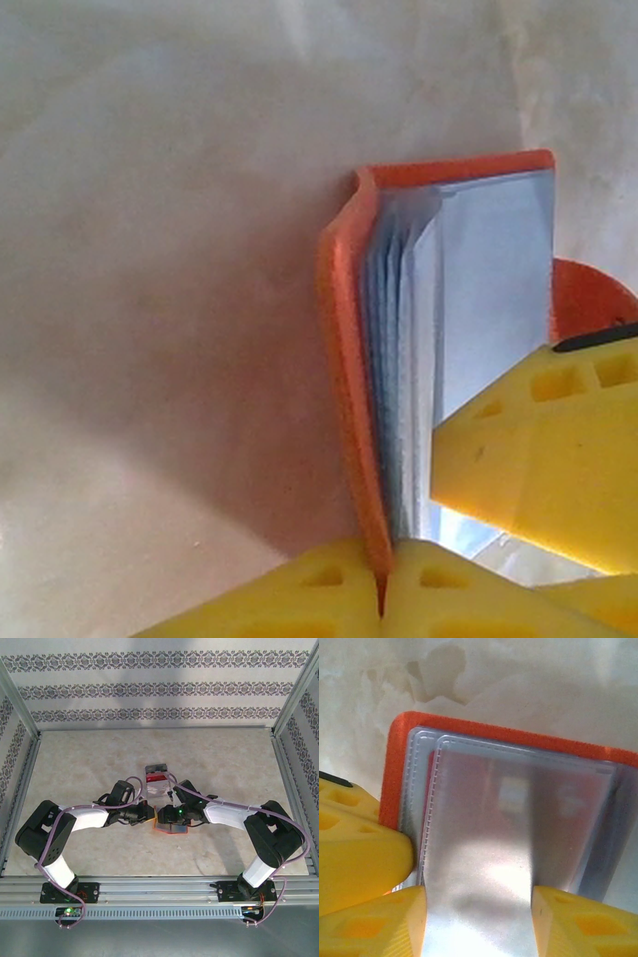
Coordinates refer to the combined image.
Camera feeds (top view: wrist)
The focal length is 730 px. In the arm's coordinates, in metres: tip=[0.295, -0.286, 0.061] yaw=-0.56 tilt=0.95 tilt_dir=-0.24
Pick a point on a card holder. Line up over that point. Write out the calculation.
Card holder: pixel (347, 365)
Going straight down, the gripper lands at: (165, 489)
Offset right in the image ≈ -0.010 m, ignoring height (the point only appears right of the landing spot because of the viewpoint)
Offset up in the image ≈ 0.031 m
Image right, in the arm's axes = (cos(yaw), sin(yaw)) = (cos(-0.56), sin(-0.56)) = (0.847, -0.531)
Image up, in the arm's axes = (-sin(yaw), cos(yaw)) = (0.531, 0.847)
Move = offset right × image right + offset up × image up = -0.010 × (0.847, -0.531) + 0.031 × (0.531, 0.847) = (0.008, 0.032) m
Target = tip + move = (0.295, -0.286) + (0.008, 0.032) = (0.303, -0.254) m
Length of the move = √(0.008² + 0.032²) = 0.033 m
Lined up before the move (within 0.02 m)? 0.033 ≥ 0.02, so no
